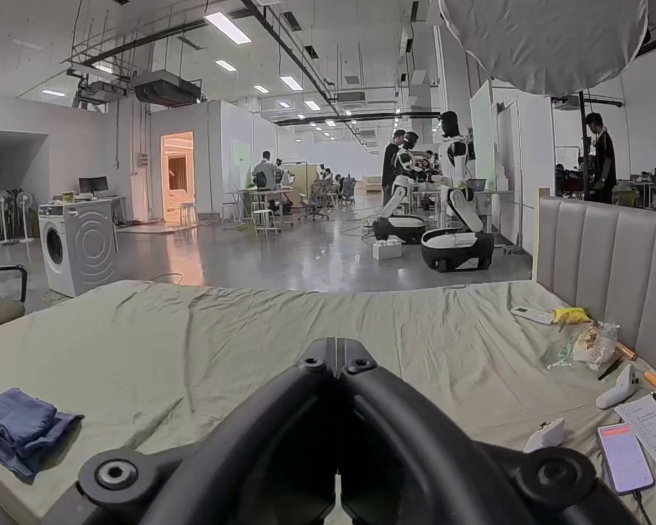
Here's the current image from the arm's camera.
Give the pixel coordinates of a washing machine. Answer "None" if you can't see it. 80,249
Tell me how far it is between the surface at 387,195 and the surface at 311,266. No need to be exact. about 1.7 m
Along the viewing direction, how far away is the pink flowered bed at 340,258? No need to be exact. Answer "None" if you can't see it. None
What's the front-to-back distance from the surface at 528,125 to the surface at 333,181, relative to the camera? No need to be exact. about 4.4 m
